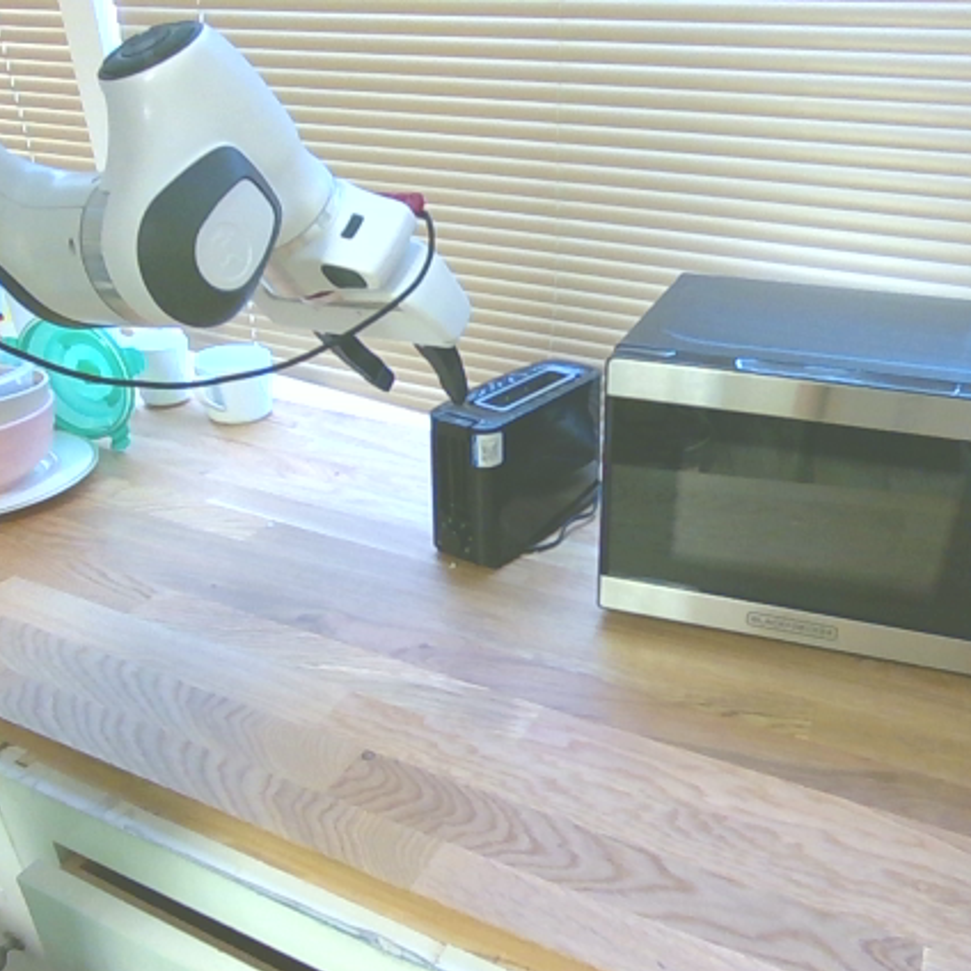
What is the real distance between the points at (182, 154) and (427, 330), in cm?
20.8
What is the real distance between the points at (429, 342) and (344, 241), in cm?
11.3
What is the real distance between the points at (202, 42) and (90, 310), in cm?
17.2
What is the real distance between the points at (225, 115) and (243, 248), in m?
0.077
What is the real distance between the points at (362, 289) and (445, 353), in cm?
10.7
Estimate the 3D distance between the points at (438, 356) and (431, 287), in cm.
8.7
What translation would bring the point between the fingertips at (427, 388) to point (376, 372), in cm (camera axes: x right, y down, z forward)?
-4.5, -1.4, -0.1
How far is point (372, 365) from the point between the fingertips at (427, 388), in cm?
5.2
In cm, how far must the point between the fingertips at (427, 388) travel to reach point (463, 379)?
5.3
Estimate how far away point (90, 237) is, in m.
0.522
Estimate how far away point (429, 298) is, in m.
0.644
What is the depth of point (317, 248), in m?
0.617
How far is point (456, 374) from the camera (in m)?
0.762
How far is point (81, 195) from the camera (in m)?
0.532
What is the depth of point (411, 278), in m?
0.633
